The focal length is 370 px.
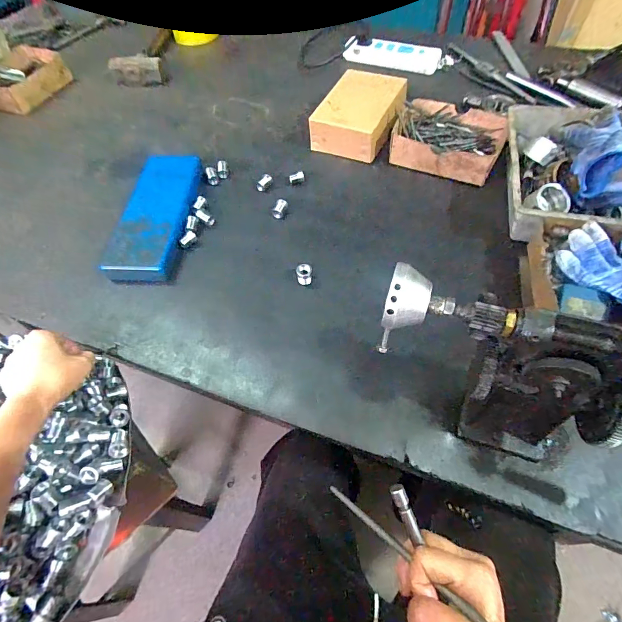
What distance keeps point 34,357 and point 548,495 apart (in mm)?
529

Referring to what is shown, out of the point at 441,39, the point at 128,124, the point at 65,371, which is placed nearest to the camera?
the point at 65,371

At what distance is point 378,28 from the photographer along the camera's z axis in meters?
1.285

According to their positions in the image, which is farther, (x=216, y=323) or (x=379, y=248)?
(x=379, y=248)

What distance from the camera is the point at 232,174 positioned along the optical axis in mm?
638

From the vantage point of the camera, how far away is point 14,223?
61.7 centimetres

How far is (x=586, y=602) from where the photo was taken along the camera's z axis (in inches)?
30.22

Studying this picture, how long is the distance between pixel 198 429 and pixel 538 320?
2.907 ft

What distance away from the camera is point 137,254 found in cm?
51.2

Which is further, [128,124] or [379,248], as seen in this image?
[128,124]

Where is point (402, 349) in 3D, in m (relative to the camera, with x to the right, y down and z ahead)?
(0.108, 0.045, 0.442)

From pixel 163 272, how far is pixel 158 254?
29 millimetres

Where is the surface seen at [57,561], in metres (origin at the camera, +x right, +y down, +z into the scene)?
(-0.254, 0.250, 0.375)

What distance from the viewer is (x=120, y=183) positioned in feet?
2.129

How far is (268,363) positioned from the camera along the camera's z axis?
453 mm

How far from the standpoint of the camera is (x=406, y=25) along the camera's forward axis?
1.256 metres

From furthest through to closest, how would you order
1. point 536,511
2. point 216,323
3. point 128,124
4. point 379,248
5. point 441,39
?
point 441,39 → point 128,124 → point 379,248 → point 216,323 → point 536,511

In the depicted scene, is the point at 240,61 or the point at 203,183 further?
the point at 240,61

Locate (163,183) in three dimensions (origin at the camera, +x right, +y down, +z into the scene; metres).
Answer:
(-0.236, -0.203, 0.599)

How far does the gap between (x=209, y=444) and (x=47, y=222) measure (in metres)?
0.616

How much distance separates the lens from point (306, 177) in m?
0.637

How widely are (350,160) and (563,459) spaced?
0.537 m

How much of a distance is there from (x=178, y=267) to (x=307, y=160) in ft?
1.013
